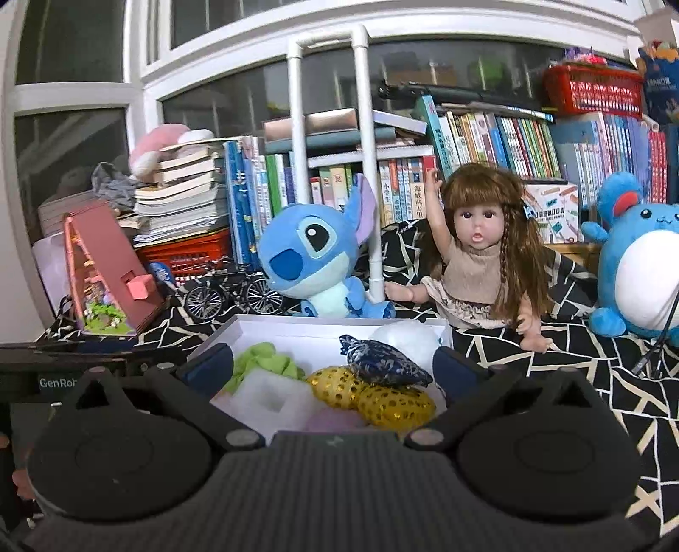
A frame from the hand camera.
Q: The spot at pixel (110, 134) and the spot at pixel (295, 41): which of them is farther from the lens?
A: the spot at pixel (110, 134)
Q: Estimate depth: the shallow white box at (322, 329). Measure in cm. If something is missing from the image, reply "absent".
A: 40.9 centimeters
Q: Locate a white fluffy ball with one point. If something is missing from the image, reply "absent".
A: (409, 335)
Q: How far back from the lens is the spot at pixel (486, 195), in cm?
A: 33.4 centimeters
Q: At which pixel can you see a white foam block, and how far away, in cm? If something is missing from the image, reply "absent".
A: (276, 397), 24.1 centimeters
